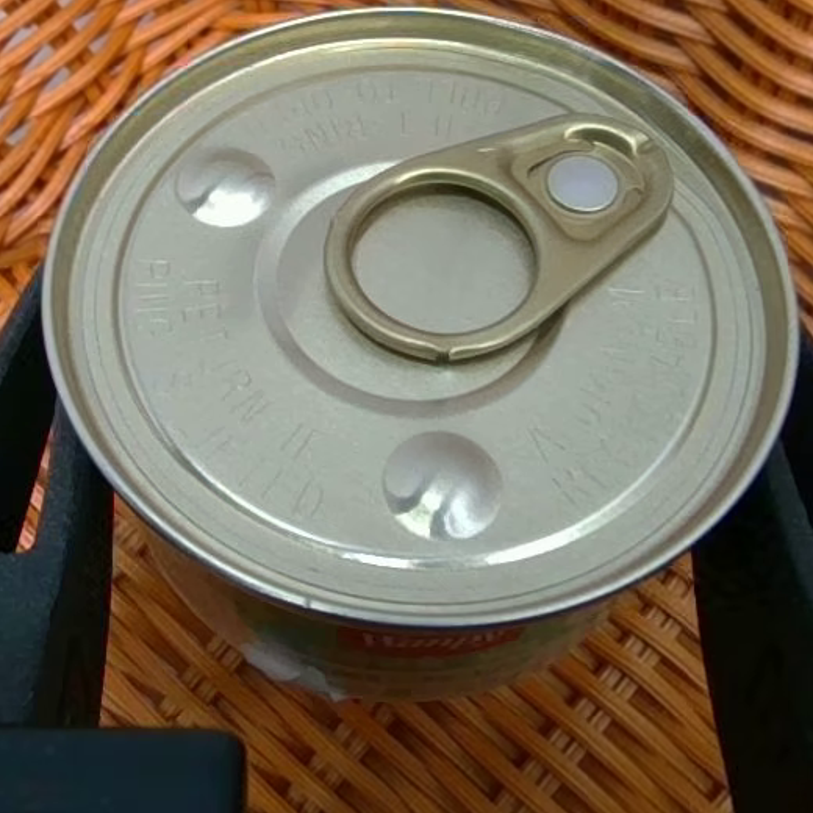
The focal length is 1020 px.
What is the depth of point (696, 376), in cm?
8.9
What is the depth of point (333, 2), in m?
0.186
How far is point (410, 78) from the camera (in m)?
0.105
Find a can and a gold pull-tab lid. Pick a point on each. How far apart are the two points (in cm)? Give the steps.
Can: pixel (422, 288), depth ≈ 9.1 cm
Gold pull-tab lid: pixel (569, 171), depth ≈ 9.6 cm
Gap in the image plane ≈ 1.8 cm
Depth gap = 9.6 − 9.1 = 0.5 cm
Straight-line distance = √(gap in the image plane² + depth gap²) = √(1.8² + 0.5²) = 1.9 cm
